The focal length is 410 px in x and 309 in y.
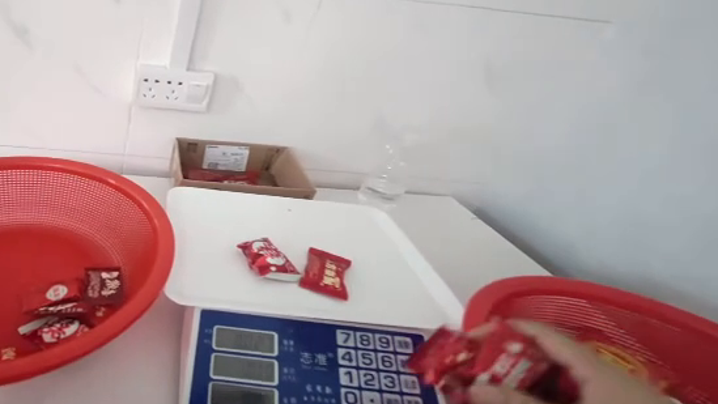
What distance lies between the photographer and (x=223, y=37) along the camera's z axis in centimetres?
54.0

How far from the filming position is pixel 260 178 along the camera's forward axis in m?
0.773

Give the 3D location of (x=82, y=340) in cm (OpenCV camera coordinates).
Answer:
(-19.7, 14.6, 30.3)

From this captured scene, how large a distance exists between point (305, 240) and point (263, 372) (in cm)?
17.8

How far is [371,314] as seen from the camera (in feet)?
1.642

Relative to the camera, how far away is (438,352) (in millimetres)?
367

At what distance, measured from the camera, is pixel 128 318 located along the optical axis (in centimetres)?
33.9

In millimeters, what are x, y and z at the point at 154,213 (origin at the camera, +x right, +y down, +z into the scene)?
(-217, 31, 453)

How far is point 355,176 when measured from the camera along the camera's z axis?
32.40 inches

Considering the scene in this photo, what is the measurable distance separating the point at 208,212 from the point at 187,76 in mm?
271

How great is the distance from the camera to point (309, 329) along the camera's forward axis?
46.8cm

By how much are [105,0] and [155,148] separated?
13.08 inches

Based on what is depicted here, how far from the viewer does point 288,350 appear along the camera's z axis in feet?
1.485

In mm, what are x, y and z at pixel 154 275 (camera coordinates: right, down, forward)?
(-181, 100, 388)

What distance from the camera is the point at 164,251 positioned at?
1.367 feet
